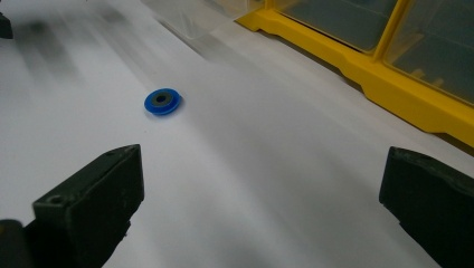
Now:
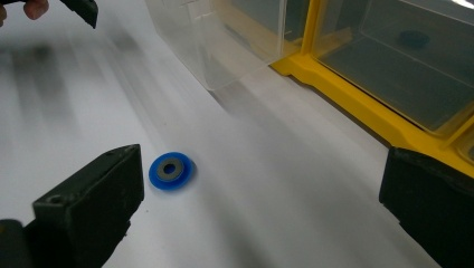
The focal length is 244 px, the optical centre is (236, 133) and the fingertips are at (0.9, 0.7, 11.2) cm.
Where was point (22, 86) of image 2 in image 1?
[26, 53]
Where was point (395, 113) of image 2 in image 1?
[338, 42]
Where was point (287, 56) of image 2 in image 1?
[254, 11]
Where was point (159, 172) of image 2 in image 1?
[152, 101]
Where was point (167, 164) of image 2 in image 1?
[159, 96]
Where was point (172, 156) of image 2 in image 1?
[163, 91]
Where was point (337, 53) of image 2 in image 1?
[296, 6]
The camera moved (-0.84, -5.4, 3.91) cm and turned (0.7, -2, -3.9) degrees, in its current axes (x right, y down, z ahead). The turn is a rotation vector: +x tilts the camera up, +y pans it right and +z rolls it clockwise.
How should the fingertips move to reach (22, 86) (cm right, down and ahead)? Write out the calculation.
Match in image 1: (26, 53)
Lens distortion: small
Without the rotation = (26, 53) rotated by (-0.7, 2, 3.9) degrees = (47, 45)
Parallax in y = 45 − 86 = -41 px
Pixels from centre = 45 − 133 = -88 px
Depth = (focal length × move down − pixels from centre × move ahead) / parallax = (244 × (-5.4) − (-88) × 3.91) / (-41) = (-1317.6 − (-344.08)) / (-41) = -973.52 / (-41) = 23.7 cm
Right of the camera ≈ -21.0 cm
Down from the camera ≈ -4.7 cm
Offset = (right, down, depth) − fingertips = (-21.0, -4.7, 23.7) − (0.9, 0.7, 11.2) = (-21.9, -5.4, 12.5) cm
Between the fingers? no
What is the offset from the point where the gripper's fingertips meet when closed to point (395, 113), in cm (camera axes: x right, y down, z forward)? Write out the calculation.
Match in image 1: (338, 42)
Lens distortion: small
Without the rotation = (338, 42) rotated by (-0.7, 2, 3.9) degrees = (354, 51)
Parallax in y = 51 − 113 = -62 px
Pixels from centre = 51 − 133 = -82 px
Depth = (focal length × move down − pixels from centre × move ahead) / parallax = (244 × (-5.4) − (-82) × 3.91) / (-62) = (-1317.6 − (-320.62)) / (-62) = -996.98 / (-62) = 16.1 cm
Right of the camera = (x − centre x) × depth / focal length = (395 − 236) × 16.1 / 244 = 10.5 cm
Down from the camera = (y − centre y) × depth / focal length = (113 − 133) × 16.1 / 244 = -1.3 cm
Offset = (right, down, depth) − fingertips = (10.5, -1.3, 16.1) − (0.9, 0.7, 11.2) = (9.6, -2.0, 4.9) cm
Between the fingers? no
